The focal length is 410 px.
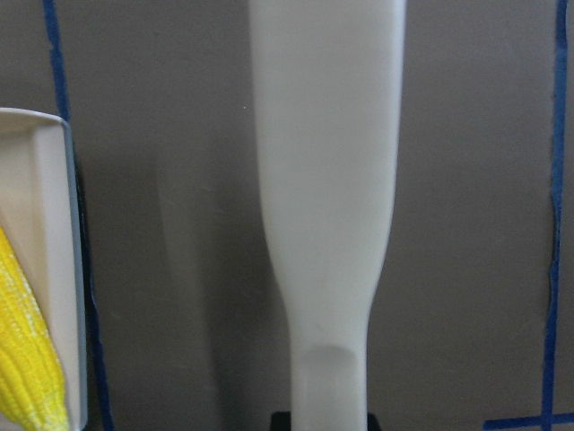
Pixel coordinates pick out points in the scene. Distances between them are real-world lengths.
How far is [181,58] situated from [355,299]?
24.6 cm

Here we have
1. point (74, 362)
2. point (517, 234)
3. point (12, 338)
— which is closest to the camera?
point (12, 338)

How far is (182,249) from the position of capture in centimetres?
34.5

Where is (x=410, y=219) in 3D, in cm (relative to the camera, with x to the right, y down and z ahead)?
(10.2, 0.4, 34.7)

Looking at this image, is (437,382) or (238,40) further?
(437,382)

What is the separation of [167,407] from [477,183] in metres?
0.33

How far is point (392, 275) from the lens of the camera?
35.4 centimetres

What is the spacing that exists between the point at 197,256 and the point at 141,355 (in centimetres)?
10.3

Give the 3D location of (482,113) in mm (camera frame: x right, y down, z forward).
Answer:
(157, -81, 335)

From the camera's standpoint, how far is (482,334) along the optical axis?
36.3 centimetres

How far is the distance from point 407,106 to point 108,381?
1.135 ft

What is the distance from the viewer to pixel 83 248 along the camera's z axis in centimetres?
34.5

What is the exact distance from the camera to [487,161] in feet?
1.12

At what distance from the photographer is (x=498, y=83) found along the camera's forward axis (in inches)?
13.03

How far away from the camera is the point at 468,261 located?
353 millimetres

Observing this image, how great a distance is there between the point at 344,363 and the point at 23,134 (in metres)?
0.29

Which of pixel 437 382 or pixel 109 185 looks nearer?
pixel 109 185

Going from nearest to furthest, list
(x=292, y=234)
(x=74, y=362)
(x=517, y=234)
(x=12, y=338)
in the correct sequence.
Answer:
(x=292, y=234)
(x=12, y=338)
(x=74, y=362)
(x=517, y=234)

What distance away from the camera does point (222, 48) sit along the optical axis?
321 millimetres

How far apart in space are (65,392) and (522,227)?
380mm

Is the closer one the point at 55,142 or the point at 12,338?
the point at 12,338

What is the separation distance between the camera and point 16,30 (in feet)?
1.04

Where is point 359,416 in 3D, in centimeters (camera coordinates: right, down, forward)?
(2.9, 8.1, 16.7)
